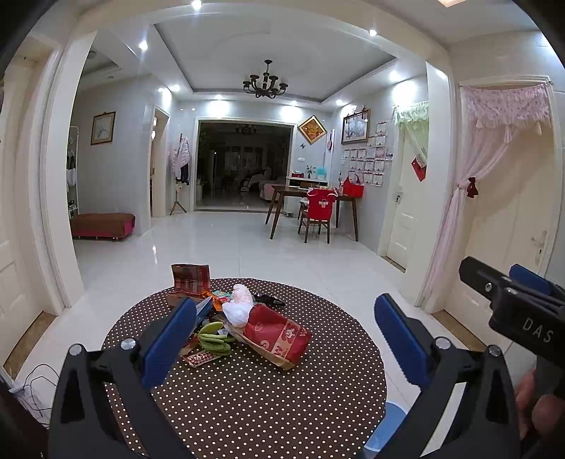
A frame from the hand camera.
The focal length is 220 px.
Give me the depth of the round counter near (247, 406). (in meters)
About 0.26 meters.

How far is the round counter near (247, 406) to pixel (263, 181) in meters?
About 5.41 meters.

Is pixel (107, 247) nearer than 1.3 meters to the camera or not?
Nope.

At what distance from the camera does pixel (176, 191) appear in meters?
About 4.09 meters.

